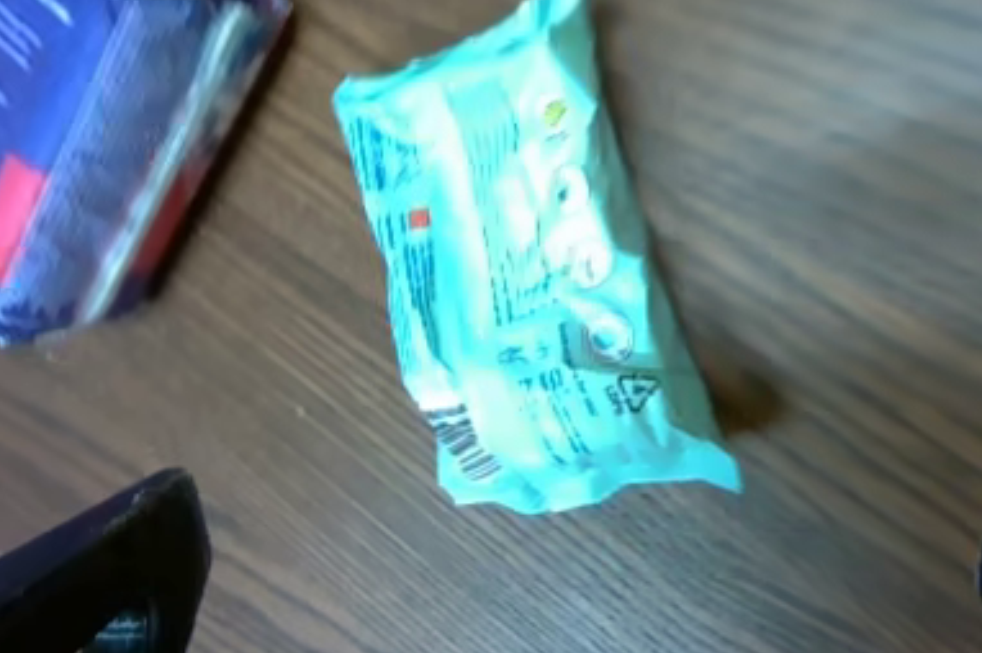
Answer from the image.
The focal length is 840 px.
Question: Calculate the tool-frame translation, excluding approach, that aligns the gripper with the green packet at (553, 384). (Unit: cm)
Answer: left: 0.8, down: 4.3

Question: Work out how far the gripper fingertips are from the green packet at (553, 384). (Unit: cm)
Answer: 9.5

